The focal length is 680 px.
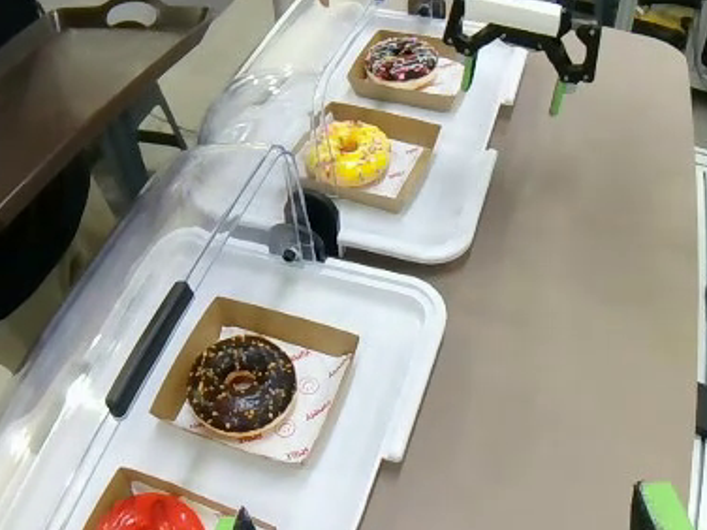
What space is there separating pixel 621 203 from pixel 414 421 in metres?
0.358

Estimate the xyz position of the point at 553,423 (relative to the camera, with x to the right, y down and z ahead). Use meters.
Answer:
(0.170, 0.134, 0.553)

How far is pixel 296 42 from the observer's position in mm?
607

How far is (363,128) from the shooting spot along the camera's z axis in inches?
29.87

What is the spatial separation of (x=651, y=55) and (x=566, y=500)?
71.3 cm

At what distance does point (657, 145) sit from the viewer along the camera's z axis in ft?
2.576

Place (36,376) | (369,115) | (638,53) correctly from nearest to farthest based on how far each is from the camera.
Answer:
(36,376) → (369,115) → (638,53)

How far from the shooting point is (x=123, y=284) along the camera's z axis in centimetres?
43.6

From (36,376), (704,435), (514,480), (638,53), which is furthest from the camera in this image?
(638,53)

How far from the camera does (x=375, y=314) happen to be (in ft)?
2.026

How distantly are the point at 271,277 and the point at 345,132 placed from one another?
8.04 inches

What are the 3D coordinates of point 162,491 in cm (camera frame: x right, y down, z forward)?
(-15.1, 17.5, 50.0)

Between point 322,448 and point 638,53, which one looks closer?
point 322,448

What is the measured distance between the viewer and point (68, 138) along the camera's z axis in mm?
498

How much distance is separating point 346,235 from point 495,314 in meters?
0.162

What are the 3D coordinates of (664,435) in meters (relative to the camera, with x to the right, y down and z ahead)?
(0.271, 0.145, 0.539)

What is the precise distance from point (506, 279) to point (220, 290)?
27.6 cm

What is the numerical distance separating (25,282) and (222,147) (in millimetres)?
348

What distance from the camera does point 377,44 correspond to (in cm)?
88.0

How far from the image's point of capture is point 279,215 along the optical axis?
682 millimetres

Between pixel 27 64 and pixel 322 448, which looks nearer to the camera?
pixel 322 448

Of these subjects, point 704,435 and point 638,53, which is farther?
point 638,53

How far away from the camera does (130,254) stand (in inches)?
18.06
